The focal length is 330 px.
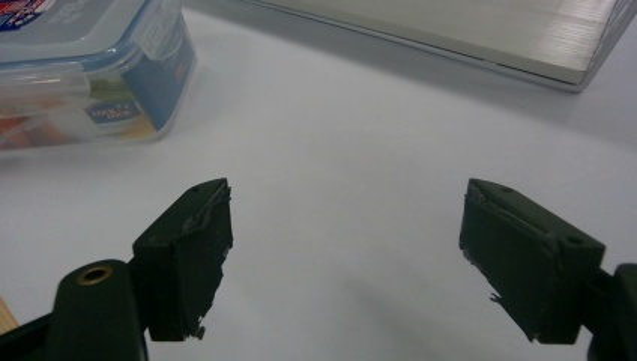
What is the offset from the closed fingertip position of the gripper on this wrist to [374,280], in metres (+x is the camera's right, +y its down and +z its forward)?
(0.018, 0.041, 0.042)

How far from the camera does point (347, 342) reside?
0.458 ft

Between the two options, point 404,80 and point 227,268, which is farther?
point 404,80

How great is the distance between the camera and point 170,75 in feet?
0.74

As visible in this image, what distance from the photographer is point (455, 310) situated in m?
0.14

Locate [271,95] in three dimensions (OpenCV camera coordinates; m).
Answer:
(-0.035, -0.064, 0.246)

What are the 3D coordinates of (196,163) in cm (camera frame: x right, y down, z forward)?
(-7.9, -1.1, 21.2)

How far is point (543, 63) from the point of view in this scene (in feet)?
0.71

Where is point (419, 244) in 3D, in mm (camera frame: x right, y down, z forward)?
(51, 32, 163)

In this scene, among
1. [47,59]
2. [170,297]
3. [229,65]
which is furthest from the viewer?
[229,65]

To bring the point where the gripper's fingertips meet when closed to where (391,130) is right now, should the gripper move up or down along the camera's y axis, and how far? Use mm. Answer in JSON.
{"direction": "up", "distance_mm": 39}

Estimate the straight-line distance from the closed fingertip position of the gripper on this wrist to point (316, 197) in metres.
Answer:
0.07

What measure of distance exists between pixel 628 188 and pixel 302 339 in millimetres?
182

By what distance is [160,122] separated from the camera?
217mm

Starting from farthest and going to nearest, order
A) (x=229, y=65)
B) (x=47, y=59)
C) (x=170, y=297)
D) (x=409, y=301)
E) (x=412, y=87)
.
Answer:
(x=229, y=65)
(x=412, y=87)
(x=47, y=59)
(x=409, y=301)
(x=170, y=297)

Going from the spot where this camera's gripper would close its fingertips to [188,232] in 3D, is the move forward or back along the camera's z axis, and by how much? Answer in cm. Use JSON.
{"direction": "back", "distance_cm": 4.3}

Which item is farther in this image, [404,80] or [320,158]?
[404,80]

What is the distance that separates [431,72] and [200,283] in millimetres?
227

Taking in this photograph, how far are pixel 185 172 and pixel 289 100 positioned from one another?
0.09m

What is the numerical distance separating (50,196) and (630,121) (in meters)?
0.36

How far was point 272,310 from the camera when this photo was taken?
151mm

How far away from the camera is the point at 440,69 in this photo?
0.24 m

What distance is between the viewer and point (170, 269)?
0.06m

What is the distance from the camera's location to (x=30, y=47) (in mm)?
177

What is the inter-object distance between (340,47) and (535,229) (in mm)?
243

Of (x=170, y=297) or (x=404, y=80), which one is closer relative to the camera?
(x=170, y=297)

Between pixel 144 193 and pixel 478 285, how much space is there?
0.628 feet
